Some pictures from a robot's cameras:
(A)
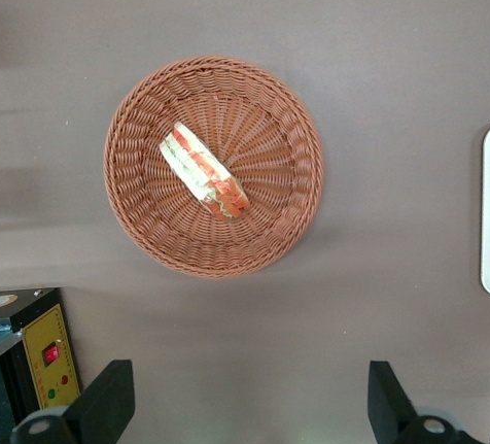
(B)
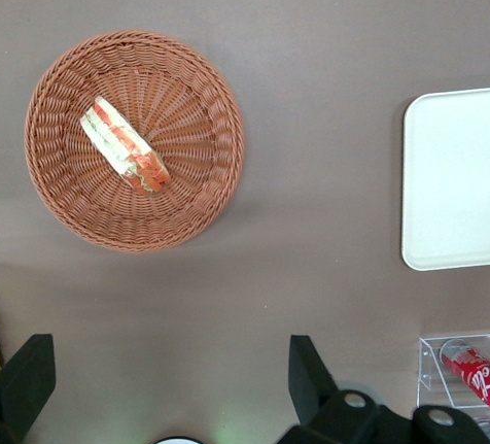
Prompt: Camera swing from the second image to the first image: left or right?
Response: Left

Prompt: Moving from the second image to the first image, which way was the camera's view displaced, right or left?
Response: Left

